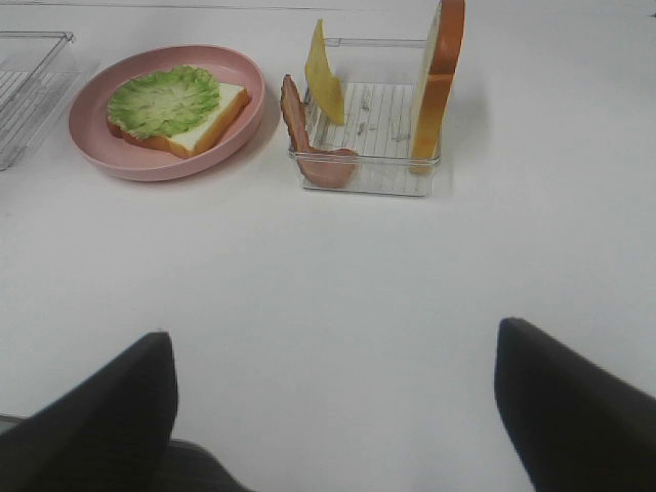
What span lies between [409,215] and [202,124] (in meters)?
0.228

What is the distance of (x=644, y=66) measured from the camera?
57.5 centimetres

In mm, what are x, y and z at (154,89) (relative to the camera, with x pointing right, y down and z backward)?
(-187, -147, -555)

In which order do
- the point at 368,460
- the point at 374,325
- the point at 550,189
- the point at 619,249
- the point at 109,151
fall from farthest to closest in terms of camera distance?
the point at 109,151, the point at 550,189, the point at 619,249, the point at 374,325, the point at 368,460

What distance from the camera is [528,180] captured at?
18.78 inches

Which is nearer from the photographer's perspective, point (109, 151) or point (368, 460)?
point (368, 460)

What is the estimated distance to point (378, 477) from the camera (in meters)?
0.325

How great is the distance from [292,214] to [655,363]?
0.301 meters

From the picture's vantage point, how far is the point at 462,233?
0.443 metres

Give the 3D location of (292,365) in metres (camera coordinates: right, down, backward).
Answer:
(-0.026, 0.102, -0.376)

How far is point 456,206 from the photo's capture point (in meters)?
0.463

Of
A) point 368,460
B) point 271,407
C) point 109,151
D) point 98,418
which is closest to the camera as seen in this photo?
point 98,418

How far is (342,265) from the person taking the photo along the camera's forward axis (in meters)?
0.428

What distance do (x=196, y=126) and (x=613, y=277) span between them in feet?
1.306

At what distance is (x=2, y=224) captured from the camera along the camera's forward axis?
482 millimetres

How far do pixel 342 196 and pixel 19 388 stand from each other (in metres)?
0.298

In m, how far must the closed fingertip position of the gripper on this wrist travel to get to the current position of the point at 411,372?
0.263

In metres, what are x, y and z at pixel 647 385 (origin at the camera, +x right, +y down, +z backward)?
(0.216, 0.108, -0.351)

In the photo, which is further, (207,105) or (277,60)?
(277,60)

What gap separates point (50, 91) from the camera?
2.004 ft

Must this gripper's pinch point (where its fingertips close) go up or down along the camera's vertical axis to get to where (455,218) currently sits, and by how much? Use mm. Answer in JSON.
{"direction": "up", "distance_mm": 38}

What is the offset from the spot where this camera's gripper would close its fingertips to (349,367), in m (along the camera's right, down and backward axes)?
(0.015, 0.071, -0.251)

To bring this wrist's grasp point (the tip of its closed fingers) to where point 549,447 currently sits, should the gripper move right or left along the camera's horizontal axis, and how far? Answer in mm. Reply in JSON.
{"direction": "right", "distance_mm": 41}

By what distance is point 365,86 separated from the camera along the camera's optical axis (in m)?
0.582

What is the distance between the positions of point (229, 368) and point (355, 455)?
10.9 cm

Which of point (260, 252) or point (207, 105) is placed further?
point (207, 105)

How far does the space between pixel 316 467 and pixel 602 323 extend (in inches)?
9.11
